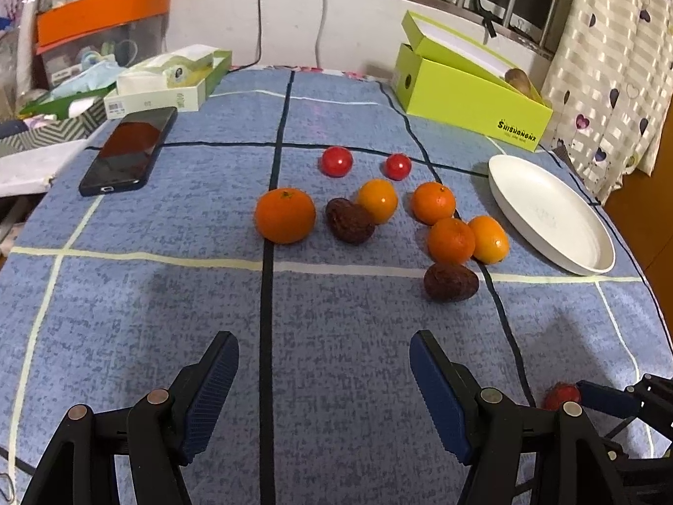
Sorting the orange near <284, 216> and the black phone by pixel x in ascending order, which comes first, the black phone or the orange near <284, 216>?
the black phone
If a robot that mixes up left and right were told to grab the one on the left in this view, which of the black phone or the orange near <284, 216> would it grab?
the orange
